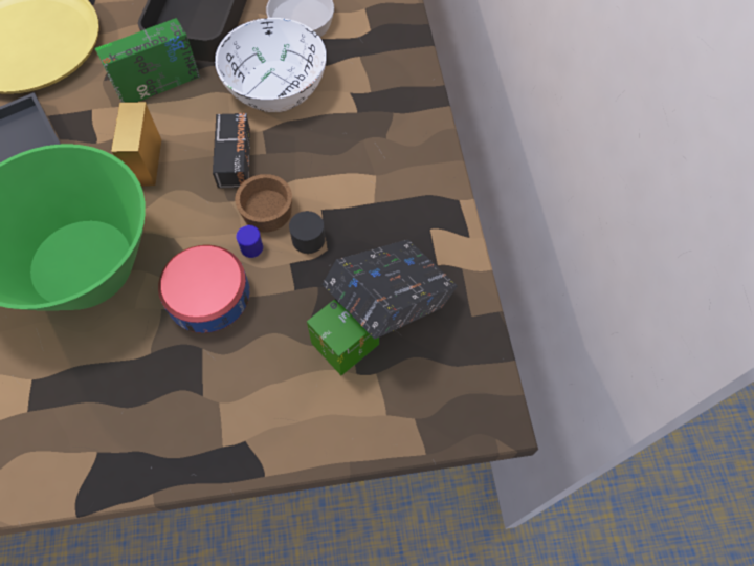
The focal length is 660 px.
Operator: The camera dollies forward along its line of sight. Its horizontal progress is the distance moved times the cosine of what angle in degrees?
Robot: 63
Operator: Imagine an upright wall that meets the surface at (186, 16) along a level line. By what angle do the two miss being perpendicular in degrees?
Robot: 0
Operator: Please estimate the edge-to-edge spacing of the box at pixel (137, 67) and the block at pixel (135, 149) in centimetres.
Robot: 5.4
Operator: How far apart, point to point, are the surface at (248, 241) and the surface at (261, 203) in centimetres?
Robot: 6.3
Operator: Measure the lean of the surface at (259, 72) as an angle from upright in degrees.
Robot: 89
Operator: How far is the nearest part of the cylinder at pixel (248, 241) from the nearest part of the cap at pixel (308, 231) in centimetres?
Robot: 3.1
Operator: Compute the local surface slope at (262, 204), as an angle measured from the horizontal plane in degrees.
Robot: 0
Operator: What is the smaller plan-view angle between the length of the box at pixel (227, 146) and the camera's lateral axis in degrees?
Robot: 87
